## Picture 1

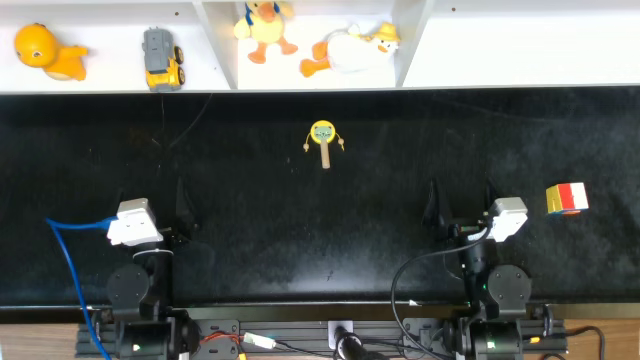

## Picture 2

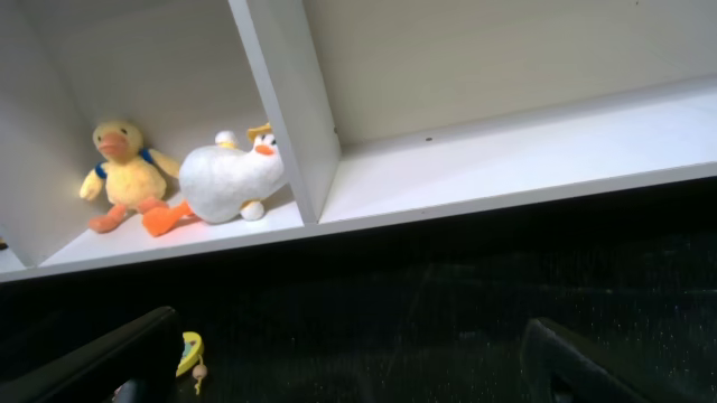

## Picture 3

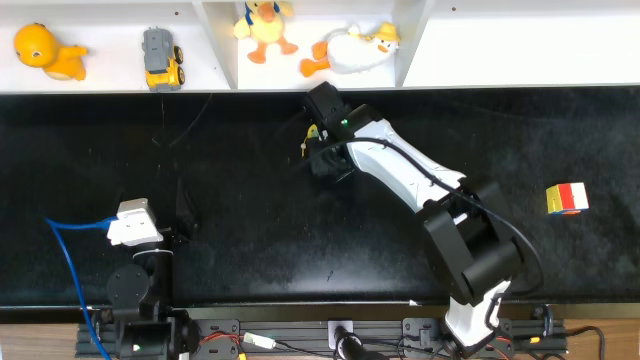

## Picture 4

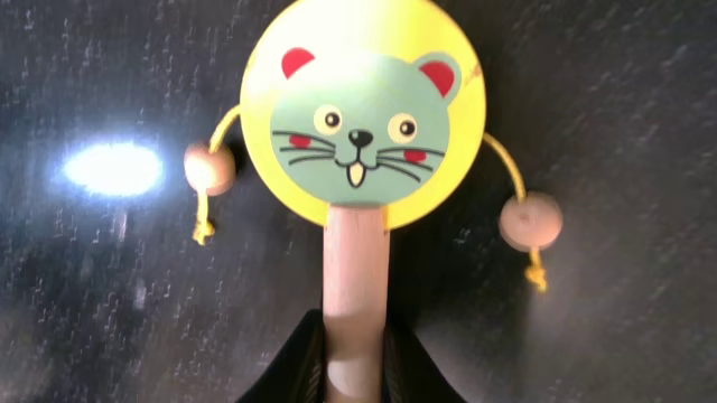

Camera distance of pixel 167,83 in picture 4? The depth is 0.09 metres.
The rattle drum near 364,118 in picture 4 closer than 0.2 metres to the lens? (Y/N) Y
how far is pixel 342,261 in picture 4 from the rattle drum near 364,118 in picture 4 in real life Estimated: 0.03 metres.
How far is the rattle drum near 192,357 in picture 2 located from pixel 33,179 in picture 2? About 0.26 metres, straight-line.
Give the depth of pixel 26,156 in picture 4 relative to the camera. Approximately 0.10 metres.
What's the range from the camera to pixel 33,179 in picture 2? Pixel 33,179 in picture 2 sits about 0.39 metres away.
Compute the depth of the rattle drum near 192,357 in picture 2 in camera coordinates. 0.33 metres from the camera.
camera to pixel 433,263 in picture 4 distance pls Estimated at 0.09 metres.
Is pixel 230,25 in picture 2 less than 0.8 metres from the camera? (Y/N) Y
